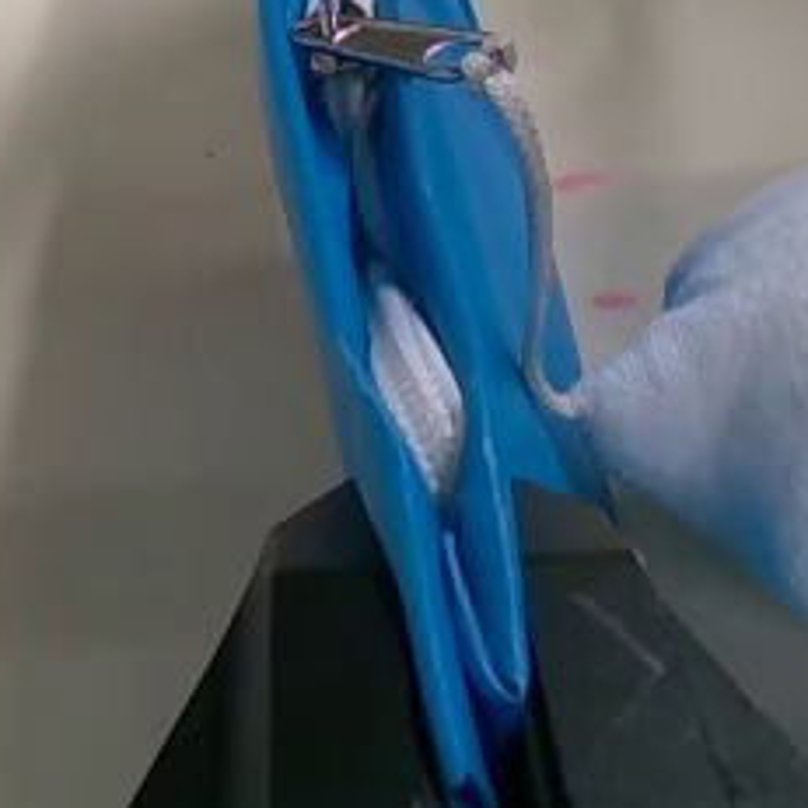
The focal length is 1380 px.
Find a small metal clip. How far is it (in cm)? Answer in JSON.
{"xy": [337, 33], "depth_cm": 10.1}
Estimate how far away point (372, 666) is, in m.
0.068
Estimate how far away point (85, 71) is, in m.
0.313
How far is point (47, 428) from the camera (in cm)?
21.8
